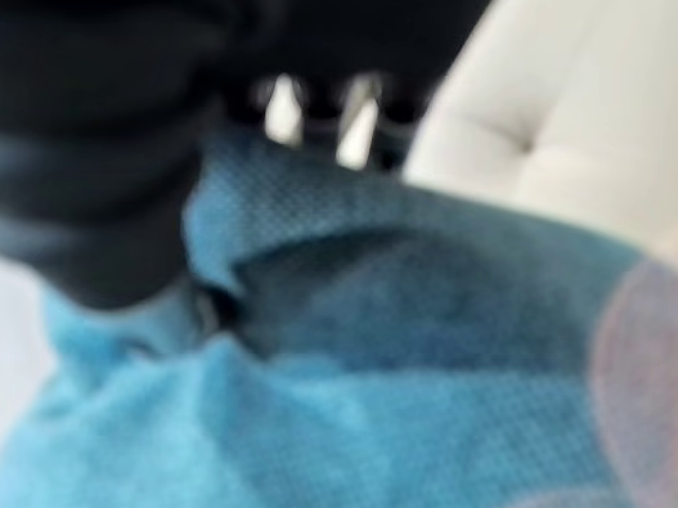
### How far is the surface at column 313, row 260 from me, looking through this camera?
About 0.099 m.

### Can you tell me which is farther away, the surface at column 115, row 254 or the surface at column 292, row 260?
The surface at column 292, row 260, I'd say.

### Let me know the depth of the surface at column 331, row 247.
Approximately 0.100 m.

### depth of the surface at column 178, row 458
Depth: 0.095 m.

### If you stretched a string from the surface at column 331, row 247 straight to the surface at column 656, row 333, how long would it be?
Straight line: 0.083 m.

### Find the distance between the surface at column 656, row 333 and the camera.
Somewhere near 0.109 m.

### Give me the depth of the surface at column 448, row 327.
0.093 m from the camera.

